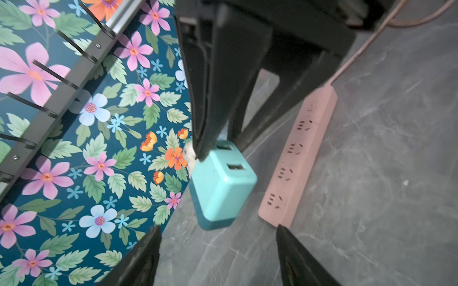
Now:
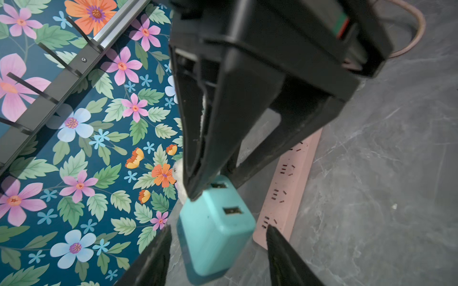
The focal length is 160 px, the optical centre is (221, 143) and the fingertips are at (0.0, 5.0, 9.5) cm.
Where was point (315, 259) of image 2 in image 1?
[319, 234]
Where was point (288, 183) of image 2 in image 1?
[295, 161]
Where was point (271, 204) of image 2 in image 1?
[277, 182]
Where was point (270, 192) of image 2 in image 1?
[277, 171]
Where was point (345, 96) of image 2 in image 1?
[341, 51]
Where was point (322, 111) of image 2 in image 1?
[317, 67]
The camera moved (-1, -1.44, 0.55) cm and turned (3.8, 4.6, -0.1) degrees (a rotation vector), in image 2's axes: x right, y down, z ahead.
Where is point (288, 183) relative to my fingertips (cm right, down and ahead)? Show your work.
In image 1: (295, 161)
Lens distortion: small, but non-square pixels can throw off triangulation
Depth ~ 25.1 cm
Right of the camera ~ 10.5 cm
Down from the camera ~ 5.8 cm
From the fingertips = (right, down, depth) - fingertips = (10.5, 5.8, 25.1) - (0.0, 5.0, 9.5) = (10.5, 0.8, 15.6) cm
If I closed now, would that point be between the fingertips? no
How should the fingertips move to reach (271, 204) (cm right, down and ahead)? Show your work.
In image 1: (277, 182)
Lens distortion: small, but non-square pixels can throw off triangulation
Depth ~ 25.3 cm
Right of the camera ~ 7.9 cm
Down from the camera ~ 9.0 cm
From the fingertips = (right, down, depth) - fingertips = (7.9, 9.0, 25.3) - (0.0, 5.0, 9.5) = (7.9, 4.0, 15.8) cm
If I closed now, would that point be between the fingertips? no
